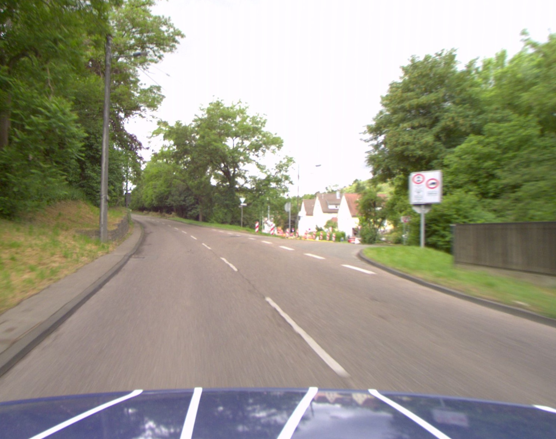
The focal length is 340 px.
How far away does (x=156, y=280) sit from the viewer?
8454 millimetres

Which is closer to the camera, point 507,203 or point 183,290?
point 183,290

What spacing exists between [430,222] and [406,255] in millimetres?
8457

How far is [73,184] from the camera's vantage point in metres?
19.9

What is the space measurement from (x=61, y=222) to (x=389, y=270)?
1350cm

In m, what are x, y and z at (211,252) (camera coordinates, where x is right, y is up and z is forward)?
(-3.07, -1.43, 14.69)

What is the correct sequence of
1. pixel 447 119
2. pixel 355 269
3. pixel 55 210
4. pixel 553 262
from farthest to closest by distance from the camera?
pixel 447 119 → pixel 55 210 → pixel 355 269 → pixel 553 262

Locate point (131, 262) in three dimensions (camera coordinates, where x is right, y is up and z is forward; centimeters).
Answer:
(-529, -155, 1127)

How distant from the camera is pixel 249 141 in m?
36.0

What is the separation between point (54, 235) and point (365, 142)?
27546 millimetres

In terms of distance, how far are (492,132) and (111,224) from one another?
23.3 m

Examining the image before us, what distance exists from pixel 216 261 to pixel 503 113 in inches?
1031

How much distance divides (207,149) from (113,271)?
32542mm

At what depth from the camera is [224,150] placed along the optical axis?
1370 inches

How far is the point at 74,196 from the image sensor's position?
62.2ft

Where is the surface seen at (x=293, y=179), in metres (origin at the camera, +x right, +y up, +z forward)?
(1.17, 4.59, 40.39)

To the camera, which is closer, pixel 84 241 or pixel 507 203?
pixel 84 241

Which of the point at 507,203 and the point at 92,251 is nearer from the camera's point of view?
the point at 92,251

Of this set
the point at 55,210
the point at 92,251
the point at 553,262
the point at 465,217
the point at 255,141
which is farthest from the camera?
the point at 255,141

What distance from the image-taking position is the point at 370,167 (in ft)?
111

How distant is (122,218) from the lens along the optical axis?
2081cm

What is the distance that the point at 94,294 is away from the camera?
640 cm

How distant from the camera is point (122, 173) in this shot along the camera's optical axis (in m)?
25.2
